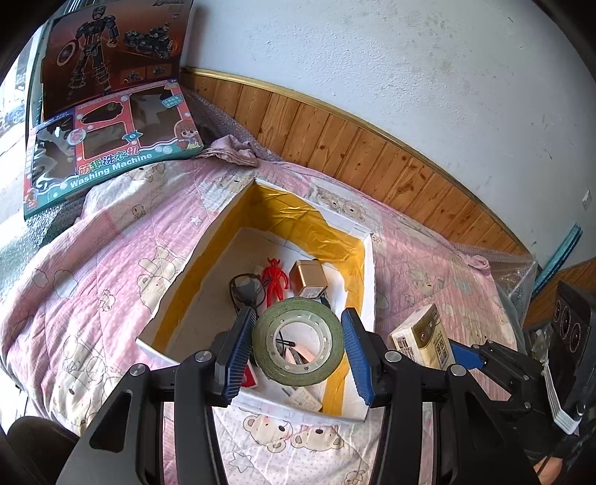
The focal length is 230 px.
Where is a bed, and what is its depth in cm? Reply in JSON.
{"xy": [112, 269], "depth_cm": 28.4}
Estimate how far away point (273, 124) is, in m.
0.613
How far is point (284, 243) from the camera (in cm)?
44.7
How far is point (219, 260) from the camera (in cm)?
37.1
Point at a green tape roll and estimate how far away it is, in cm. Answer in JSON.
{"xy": [297, 342], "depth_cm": 32.1}
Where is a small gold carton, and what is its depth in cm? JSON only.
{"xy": [307, 278], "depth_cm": 36.4}
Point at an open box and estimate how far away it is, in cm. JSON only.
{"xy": [367, 284], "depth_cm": 31.5}
